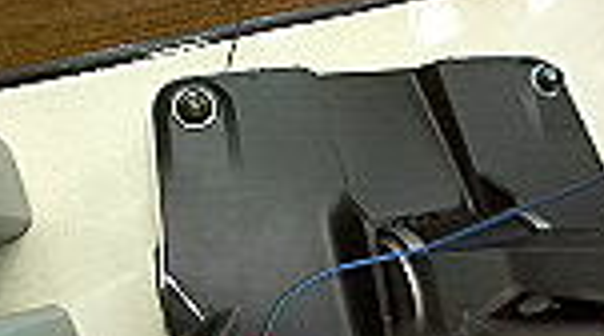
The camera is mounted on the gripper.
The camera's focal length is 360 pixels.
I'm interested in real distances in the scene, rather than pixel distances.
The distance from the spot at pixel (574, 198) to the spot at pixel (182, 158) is 56.1 cm.
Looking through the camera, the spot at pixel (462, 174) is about 53.1 cm away.
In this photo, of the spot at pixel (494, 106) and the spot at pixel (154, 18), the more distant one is the spot at pixel (154, 18).
